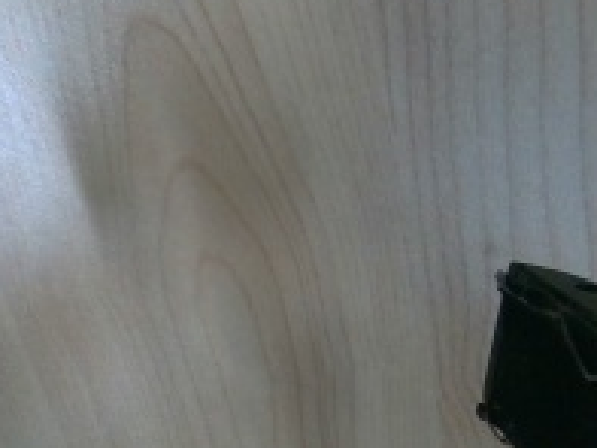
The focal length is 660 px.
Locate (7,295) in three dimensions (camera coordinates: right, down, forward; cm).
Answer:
(-6.5, 1.6, 13.9)

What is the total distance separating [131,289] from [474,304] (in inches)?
3.08

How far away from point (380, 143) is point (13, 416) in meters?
0.106

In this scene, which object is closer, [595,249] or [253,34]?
[253,34]

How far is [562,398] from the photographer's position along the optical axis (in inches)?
3.56

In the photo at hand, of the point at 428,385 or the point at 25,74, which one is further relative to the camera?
the point at 428,385

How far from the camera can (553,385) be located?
3.63 inches

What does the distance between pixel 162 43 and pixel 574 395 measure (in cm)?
9.4

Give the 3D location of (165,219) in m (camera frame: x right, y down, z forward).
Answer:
(-0.029, -0.001, 0.141)

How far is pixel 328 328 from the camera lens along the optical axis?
155 mm

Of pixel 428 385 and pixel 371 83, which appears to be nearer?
pixel 371 83

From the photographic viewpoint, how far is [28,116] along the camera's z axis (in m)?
0.129

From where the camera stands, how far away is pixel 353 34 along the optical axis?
13.7cm

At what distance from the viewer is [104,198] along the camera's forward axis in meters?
0.137

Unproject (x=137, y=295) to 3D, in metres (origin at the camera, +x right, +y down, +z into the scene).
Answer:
(-0.036, 0.016, 0.145)

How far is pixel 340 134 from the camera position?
142 millimetres

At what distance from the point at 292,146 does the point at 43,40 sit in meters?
0.055

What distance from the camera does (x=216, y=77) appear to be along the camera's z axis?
0.441 ft

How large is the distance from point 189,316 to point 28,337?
0.038 meters

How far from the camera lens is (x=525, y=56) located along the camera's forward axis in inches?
5.68

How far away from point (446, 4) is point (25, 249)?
100mm
